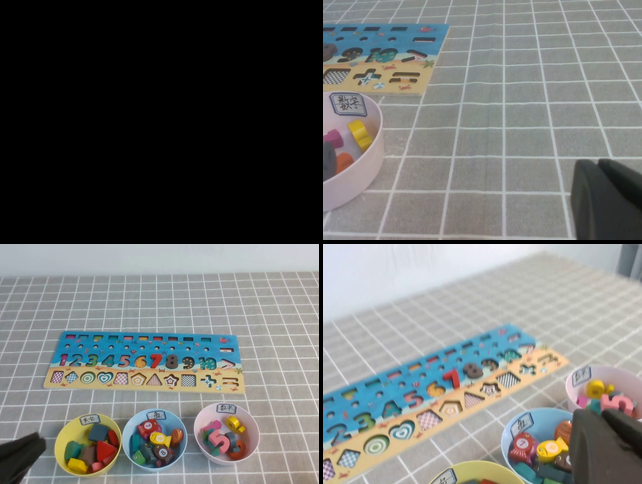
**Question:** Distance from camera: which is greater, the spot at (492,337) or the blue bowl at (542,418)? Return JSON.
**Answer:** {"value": "spot at (492,337)"}

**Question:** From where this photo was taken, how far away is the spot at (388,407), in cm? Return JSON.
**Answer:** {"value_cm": 47.6}

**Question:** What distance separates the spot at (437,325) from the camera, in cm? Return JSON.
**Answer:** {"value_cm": 66.7}

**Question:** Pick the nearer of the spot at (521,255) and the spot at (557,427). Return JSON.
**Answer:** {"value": "spot at (557,427)"}

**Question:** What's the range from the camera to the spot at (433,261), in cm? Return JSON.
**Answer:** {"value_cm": 77.9}

